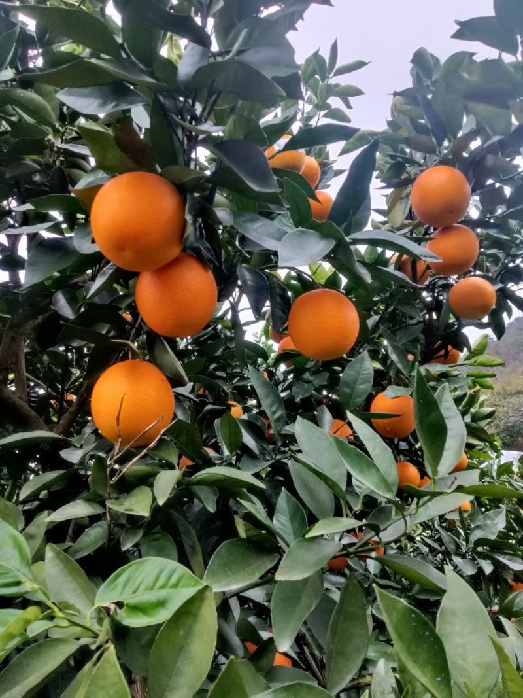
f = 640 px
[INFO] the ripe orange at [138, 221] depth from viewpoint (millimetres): 533
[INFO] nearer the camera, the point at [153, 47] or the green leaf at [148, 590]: green leaf at [148, 590]
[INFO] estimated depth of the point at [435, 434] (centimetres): 49.4
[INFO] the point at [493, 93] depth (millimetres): 771
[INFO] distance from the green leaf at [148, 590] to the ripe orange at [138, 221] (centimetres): 28.7
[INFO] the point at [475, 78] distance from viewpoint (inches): 30.3
